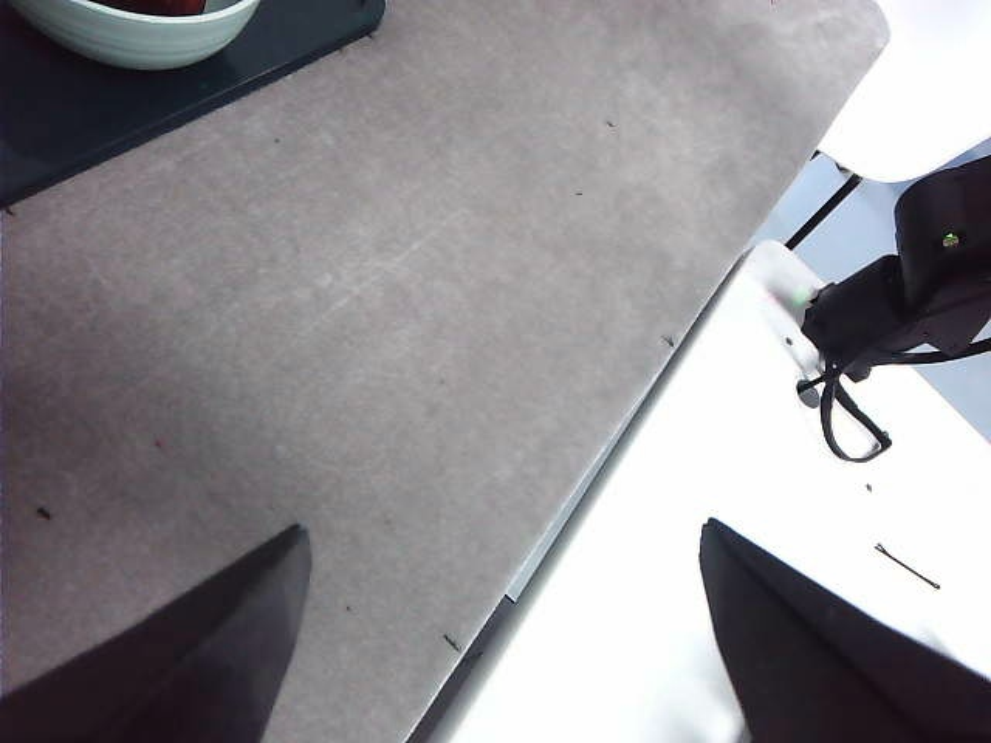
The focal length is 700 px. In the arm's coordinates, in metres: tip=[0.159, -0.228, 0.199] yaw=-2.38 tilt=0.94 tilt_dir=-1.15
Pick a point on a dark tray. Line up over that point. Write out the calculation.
Dark tray: pixel (73, 112)
Going straight down, the gripper lands at: (316, 664)
Offset right in the image ≈ -0.132 m
Offset up in the image ≈ 0.210 m
Image right, in the arm's axes = (cos(yaw), sin(yaw)) = (cos(-2.38), sin(-2.38)) = (-0.724, -0.690)
Image up, in the arm's axes = (-sin(yaw), cos(yaw)) = (0.690, -0.724)
Move = offset right * image right + offset up * image up = -0.132 * (-0.724, -0.690) + 0.210 * (0.690, -0.724) = (0.240, -0.061) m
Goal = tip + move = (0.159, -0.228) + (0.240, -0.061) = (0.399, -0.289) m
Distance to move = sqrt(0.240^2 + (-0.061)^2) = 0.248 m
Lined up to begin with (within 0.02 m)? 0.248 >= 0.02, so no
